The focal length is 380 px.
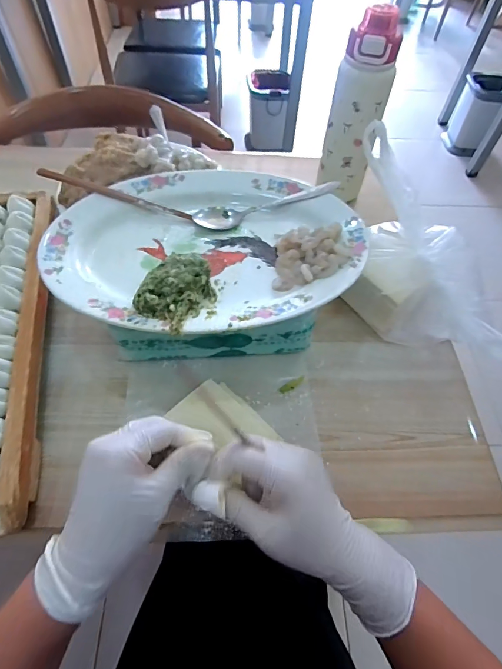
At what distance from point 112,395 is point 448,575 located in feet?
4.755

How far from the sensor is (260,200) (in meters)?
0.478

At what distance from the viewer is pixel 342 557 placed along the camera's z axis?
0.261 m

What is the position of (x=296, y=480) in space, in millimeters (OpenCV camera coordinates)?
(32, 103, 263)

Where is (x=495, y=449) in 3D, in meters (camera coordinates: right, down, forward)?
(0.795, 0.373, 1.196)

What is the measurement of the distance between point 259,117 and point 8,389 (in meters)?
1.908

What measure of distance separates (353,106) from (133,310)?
393mm

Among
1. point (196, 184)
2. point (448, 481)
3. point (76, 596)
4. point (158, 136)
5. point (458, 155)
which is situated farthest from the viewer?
point (458, 155)

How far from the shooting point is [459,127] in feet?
6.826

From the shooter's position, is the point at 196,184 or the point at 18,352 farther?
the point at 196,184

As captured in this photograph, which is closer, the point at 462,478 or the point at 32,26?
the point at 462,478

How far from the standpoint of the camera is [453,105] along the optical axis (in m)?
2.198

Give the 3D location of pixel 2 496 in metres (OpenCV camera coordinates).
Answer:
(-0.217, 0.142, 0.328)

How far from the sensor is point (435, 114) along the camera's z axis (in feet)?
7.779

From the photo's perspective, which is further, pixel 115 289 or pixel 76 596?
pixel 115 289

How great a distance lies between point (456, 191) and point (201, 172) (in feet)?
6.876

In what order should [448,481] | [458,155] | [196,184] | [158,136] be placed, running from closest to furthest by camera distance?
1. [448,481]
2. [196,184]
3. [158,136]
4. [458,155]

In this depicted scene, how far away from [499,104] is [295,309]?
82.89 inches

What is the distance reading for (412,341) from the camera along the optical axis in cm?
46.8

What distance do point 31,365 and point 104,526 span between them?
233mm

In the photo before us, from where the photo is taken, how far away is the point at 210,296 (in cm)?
39.5

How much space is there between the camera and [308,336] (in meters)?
0.437

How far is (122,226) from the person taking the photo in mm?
447
